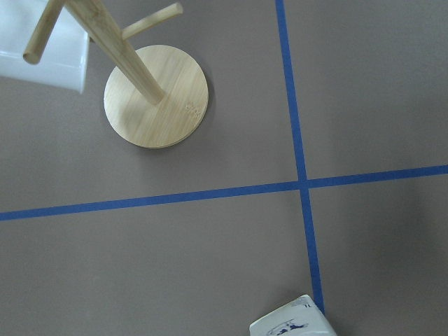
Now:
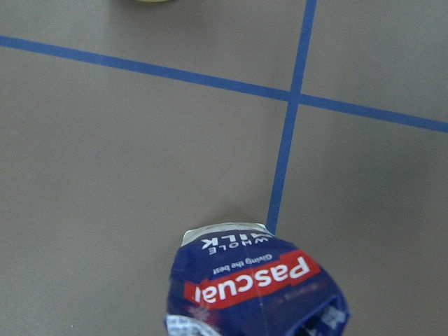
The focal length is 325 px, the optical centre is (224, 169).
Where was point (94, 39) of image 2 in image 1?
[135, 187]
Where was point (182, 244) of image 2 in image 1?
[252, 333]
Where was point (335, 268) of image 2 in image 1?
[382, 315]
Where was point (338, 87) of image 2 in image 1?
[335, 165]
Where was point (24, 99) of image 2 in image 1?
[96, 250]
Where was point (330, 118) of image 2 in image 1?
[337, 192]
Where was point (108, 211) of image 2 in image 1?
[186, 321]
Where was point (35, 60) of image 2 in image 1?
[95, 217]
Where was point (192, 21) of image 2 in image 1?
[204, 149]
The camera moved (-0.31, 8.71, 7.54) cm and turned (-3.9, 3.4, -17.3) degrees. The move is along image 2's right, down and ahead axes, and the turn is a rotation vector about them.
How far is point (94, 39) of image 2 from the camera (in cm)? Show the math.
Same point in image 1: (135, 187)
Lens distortion: small
With the camera's turn undone = (135, 187) rotated by (3.9, -3.4, 17.3) degrees = (116, 135)
Shift in y = 135 - 39 = 96 px
Pixels from centre = 135 - 169 = -34 px
Depth = (focal length × move down - pixels from centre × move ahead) / shift = (325 × 8.71 - (-34) × 7.54) / 96 = (2830.75 - (-256.36)) / 96 = 3087.11 / 96 = 32.2 cm
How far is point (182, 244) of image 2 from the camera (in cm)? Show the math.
Same point in image 1: (252, 333)
Lens distortion: small
With the camera's turn undone = (252, 333) rotated by (3.9, -3.4, 17.3) degrees = (187, 305)
Shift in y = 305 - 244 = 61 px
Pixels from centre = 305 - 169 = 136 px
Depth = (focal length × move down - pixels from centre × move ahead) / shift = (325 × 8.71 - 136 × 7.54) / 61 = (2830.75 - 1025.44) / 61 = 1805.31 / 61 = 29.6 cm
